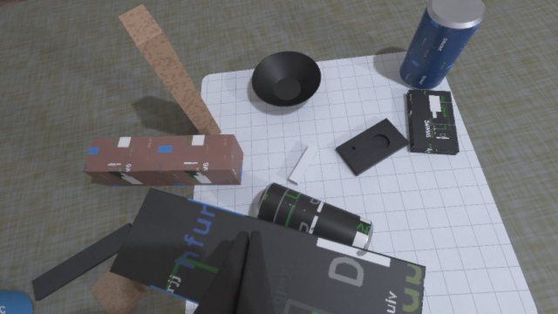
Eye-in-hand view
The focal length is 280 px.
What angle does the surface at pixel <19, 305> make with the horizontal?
90°.
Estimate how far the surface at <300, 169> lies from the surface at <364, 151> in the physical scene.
3.7in.
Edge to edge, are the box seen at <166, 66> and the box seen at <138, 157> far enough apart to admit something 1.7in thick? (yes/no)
No.
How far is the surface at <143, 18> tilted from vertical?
90°.
